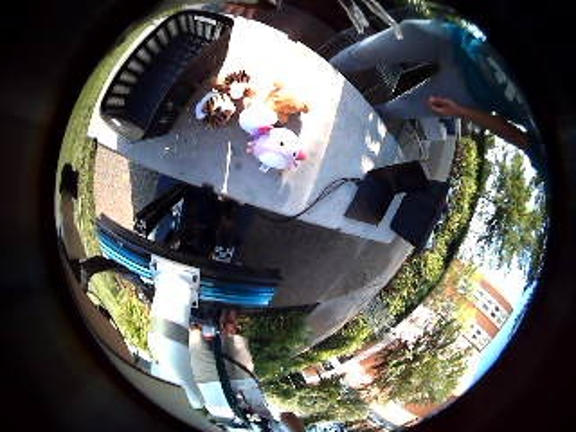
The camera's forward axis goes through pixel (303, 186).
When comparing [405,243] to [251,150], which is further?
[405,243]

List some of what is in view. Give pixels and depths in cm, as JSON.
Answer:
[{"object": "grey table", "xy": [216, 166], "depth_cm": 36.0}]

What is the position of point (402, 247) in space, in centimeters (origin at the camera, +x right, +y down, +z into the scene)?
(229.8, 109.0, 252.6)

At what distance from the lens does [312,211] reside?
1.841 feet

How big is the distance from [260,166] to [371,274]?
288.5 centimetres

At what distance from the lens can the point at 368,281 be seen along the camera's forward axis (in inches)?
93.41

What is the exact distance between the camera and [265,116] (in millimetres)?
284

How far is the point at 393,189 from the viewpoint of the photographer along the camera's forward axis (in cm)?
70.1

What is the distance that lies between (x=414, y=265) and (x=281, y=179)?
4.384 metres

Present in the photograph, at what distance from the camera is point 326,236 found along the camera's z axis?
1.356 meters

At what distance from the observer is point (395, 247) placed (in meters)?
2.309

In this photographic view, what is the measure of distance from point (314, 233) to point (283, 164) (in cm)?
101.2

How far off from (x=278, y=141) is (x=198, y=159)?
24.5 centimetres

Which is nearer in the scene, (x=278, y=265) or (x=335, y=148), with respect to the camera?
(x=335, y=148)

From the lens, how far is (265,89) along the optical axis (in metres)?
0.290

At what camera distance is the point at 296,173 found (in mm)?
467

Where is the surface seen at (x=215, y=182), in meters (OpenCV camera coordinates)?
(-0.265, -0.052, 0.375)

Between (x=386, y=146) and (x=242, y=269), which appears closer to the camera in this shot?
(x=242, y=269)
